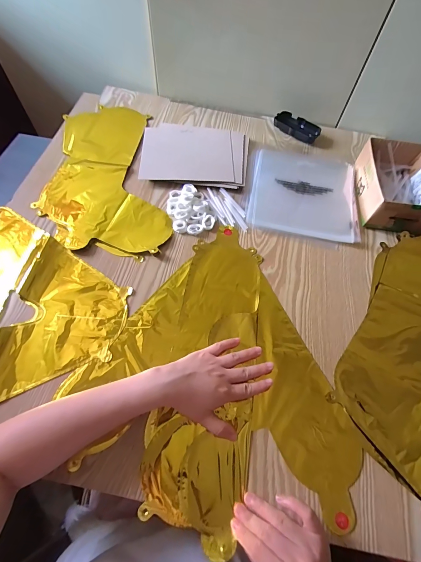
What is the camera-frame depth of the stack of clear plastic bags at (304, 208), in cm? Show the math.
Opposite edges: (249, 193), (357, 210)
True size across the view ≈ 22.4 cm
Size in pixels = √((357 - 249)² + (210 - 193)²) = 109 px
Focal length ≈ 280 px
Depth = focal length × true size / size in pixels = 280 × 22.4 / 109 = 57.5 cm
